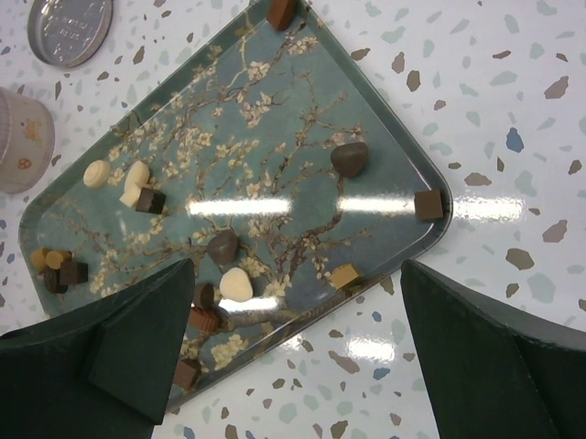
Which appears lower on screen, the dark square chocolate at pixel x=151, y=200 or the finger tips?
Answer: The finger tips.
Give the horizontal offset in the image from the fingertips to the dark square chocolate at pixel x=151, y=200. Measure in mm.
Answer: 154 mm left.
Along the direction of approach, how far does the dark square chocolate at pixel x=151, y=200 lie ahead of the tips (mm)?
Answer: 178 mm.
